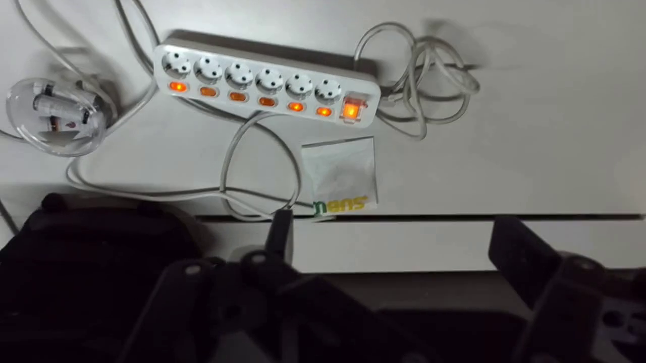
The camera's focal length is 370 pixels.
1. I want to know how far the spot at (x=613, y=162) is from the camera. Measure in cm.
69.6 cm
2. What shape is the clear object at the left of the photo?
It is rounded, like a dome or a ball.
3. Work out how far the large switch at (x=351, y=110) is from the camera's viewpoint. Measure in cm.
54.2 cm
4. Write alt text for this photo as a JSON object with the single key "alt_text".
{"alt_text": "A view from above of a white power strip with lit orange switches, tangled cables, a small white packet and a clear rounded container on a white surface, with dark gripper parts along the bottom edge."}
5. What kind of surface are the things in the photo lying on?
They are lying on a plain, smooth white surface that looks like a tabletop.
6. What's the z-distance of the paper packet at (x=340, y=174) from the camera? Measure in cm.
66.4 cm
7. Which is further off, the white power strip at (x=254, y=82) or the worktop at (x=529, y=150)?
The worktop
